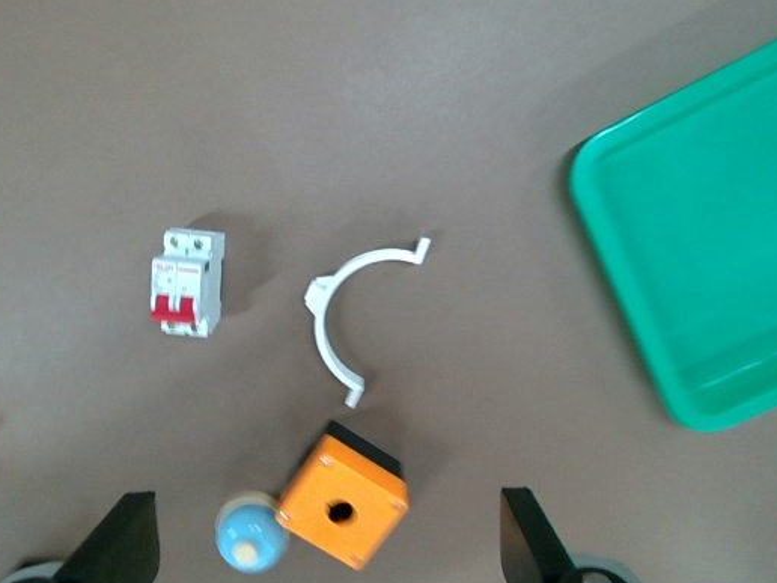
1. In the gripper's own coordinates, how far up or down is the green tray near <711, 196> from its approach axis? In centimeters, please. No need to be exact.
10 up
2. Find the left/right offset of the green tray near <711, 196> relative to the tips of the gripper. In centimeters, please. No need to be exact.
28 to the right
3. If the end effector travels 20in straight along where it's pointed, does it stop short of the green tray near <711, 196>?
No
